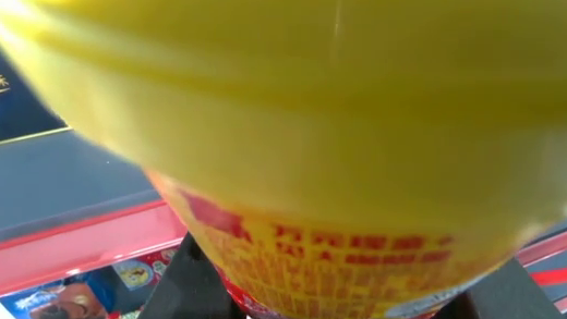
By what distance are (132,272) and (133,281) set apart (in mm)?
20

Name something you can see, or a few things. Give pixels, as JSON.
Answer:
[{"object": "yellow-and-red container", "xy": [346, 113]}]

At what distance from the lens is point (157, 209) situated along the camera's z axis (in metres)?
0.279

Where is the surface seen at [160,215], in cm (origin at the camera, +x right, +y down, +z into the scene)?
(-9.4, 4.3, 28.0)

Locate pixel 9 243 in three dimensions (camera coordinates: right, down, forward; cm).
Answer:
(-19.5, 6.0, 26.2)

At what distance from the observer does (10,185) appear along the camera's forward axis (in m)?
0.298

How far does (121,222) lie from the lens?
0.902ft

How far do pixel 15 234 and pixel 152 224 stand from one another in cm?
9.2

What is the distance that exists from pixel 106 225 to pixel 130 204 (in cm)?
2.3

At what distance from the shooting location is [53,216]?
10.74 inches

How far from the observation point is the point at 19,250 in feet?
0.866

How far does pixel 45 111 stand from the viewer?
32.5 cm

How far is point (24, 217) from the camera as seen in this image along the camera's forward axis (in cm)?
27.4

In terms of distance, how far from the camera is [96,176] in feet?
0.984

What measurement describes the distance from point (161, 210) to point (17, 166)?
0.140m
